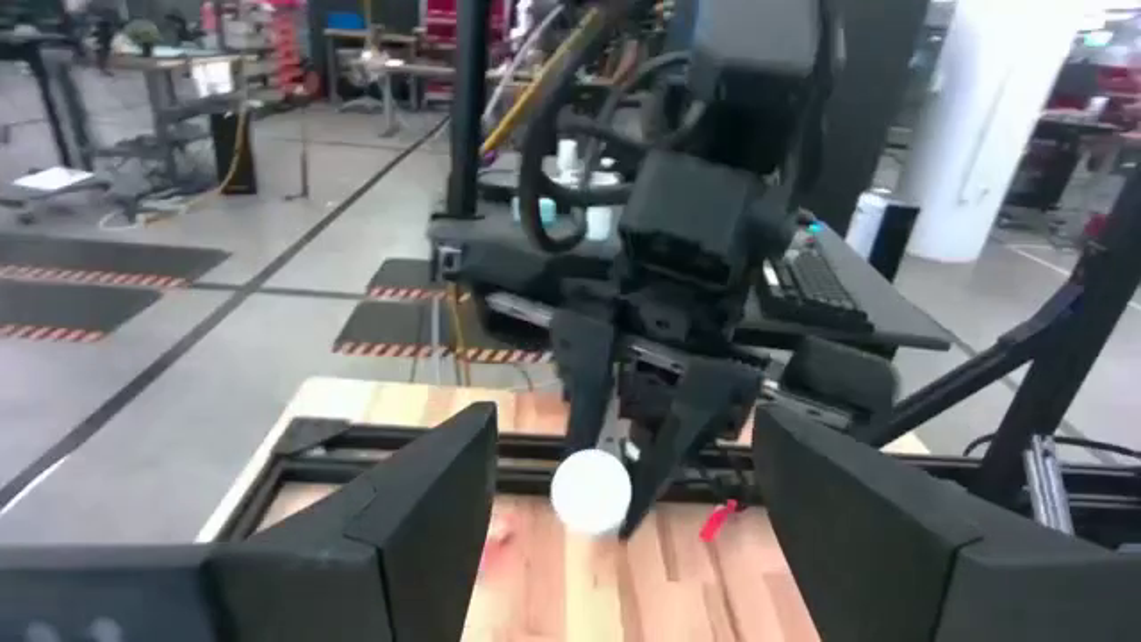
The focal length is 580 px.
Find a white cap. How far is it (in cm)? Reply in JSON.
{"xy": [592, 489], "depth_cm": 20.1}
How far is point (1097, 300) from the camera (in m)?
0.489
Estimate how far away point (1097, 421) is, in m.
2.322
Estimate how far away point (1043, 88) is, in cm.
350.6
